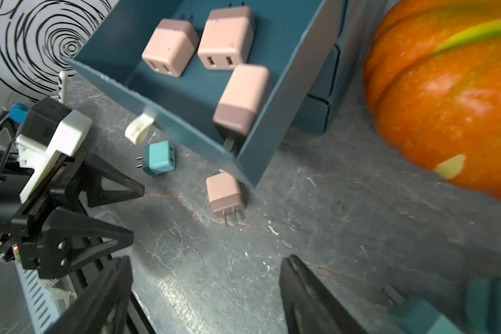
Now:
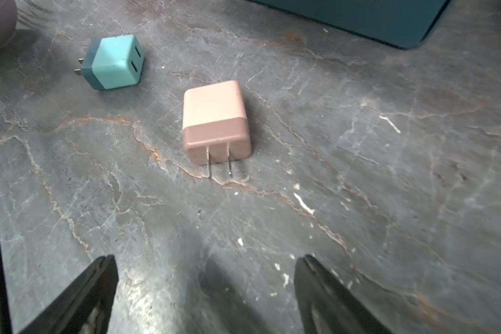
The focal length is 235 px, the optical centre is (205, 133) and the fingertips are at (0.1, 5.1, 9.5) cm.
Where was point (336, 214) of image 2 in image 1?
[288, 234]
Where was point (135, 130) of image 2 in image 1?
[180, 199]
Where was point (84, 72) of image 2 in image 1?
[145, 170]
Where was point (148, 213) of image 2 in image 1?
[199, 246]
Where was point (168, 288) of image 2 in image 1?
[216, 282]
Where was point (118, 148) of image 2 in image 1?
[173, 212]
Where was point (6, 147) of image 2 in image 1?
[105, 219]
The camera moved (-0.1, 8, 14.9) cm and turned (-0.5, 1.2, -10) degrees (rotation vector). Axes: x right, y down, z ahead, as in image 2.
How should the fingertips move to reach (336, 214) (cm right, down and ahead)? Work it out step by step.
Same point in image 1: (288, 234)
Lens distortion: small
Corrected for the turn = (288, 234) rotated by (0.5, -1.2, 10) degrees = (264, 243)
Disparity in x = 264 − 336 = -72 px
Pixels from centre = 264 − 205 = 59 px
Depth = (focal length × move right − pixels from centre × move ahead) / disparity = (235 × (-0.1) − 59 × 14.9) / (-72) = (-23.5 − 879.1) / (-72) = -902.6 / (-72) = 12.5 cm
Right of the camera ≈ 7.0 cm
Down from the camera ≈ 4.0 cm
From the fingertips = (right, down, depth) − fingertips = (7.0, 4.0, 12.5) − (0.1, 5.1, 9.5) = (6.9, -1.1, 3.0) cm
Would closing now pinch that exact spot? no
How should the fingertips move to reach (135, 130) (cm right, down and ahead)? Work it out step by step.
Same point in image 1: (180, 199)
Lens distortion: small, but non-square pixels can throw off triangulation
Estimated depth ≈ 19.1 cm
Right of the camera = (x − centre x) × depth / focal length = (135 − 205) × 19.1 / 235 = -5.7 cm
Down from the camera = (y − centre y) × depth / focal length = (130 − 133) × 19.1 / 235 = -0.2 cm
From the fingertips = (right, down, depth) − fingertips = (-5.7, -0.2, 19.1) − (0.1, 5.1, 9.5) = (-5.8, -5.3, 9.6) cm
Would closing now pinch that exact spot? no
